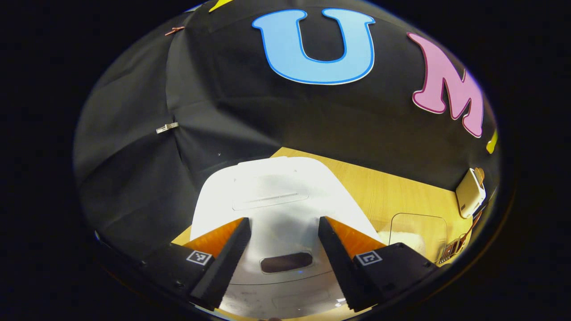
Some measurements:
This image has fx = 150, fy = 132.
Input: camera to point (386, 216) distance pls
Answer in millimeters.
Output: 331 millimeters
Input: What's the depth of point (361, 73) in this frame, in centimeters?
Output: 24.5 centimeters
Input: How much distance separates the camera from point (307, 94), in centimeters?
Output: 36.9 centimeters
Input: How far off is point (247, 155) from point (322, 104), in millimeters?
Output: 473 millimeters
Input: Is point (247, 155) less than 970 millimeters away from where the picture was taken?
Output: yes
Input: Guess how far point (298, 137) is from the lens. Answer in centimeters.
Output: 55.3 centimeters
